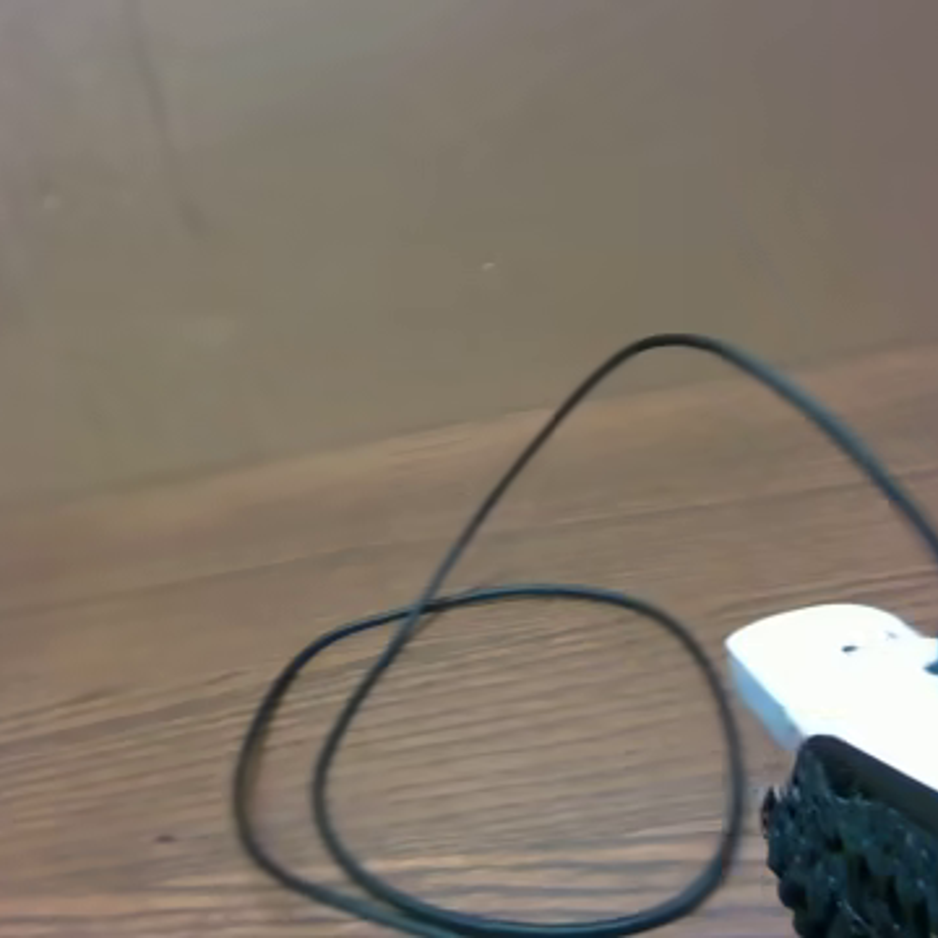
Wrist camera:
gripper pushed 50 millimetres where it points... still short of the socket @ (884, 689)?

Yes

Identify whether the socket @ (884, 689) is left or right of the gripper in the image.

The answer is right.

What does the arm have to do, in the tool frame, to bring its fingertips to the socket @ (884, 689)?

You'd move 153 millimetres to the right, 97 millimetres down and 134 millimetres forward.

